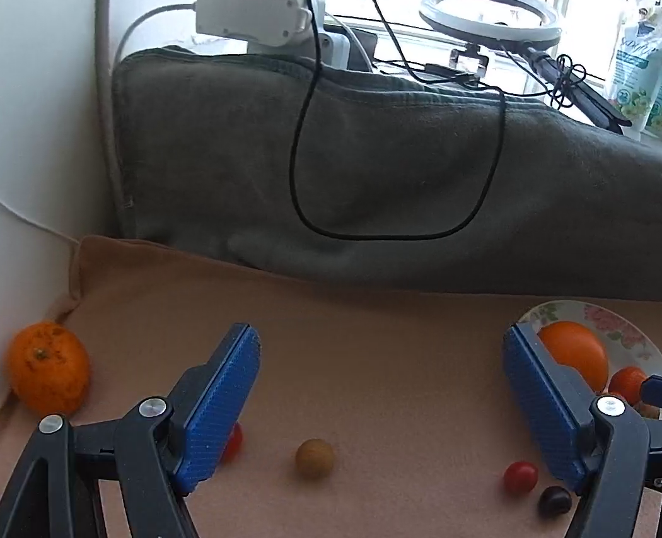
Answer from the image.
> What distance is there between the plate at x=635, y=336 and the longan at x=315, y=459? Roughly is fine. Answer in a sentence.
The distance separating the plate at x=635, y=336 and the longan at x=315, y=459 is roughly 0.32 m.
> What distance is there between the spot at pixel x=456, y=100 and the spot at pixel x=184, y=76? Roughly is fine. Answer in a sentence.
The distance separating the spot at pixel x=456, y=100 and the spot at pixel x=184, y=76 is roughly 0.22 m.
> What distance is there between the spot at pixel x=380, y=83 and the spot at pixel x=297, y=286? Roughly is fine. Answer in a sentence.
The distance separating the spot at pixel x=380, y=83 and the spot at pixel x=297, y=286 is roughly 0.20 m.
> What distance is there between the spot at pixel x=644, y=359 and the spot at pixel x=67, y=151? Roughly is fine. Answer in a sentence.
The distance separating the spot at pixel x=644, y=359 and the spot at pixel x=67, y=151 is roughly 0.57 m.
